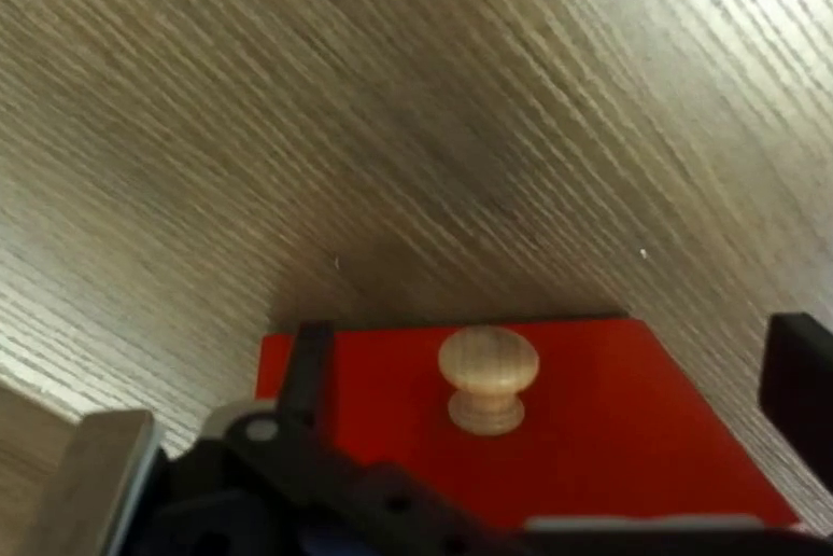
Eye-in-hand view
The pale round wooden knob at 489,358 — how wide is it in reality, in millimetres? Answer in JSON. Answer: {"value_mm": 20}
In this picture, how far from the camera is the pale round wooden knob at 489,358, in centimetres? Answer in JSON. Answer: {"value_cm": 19}
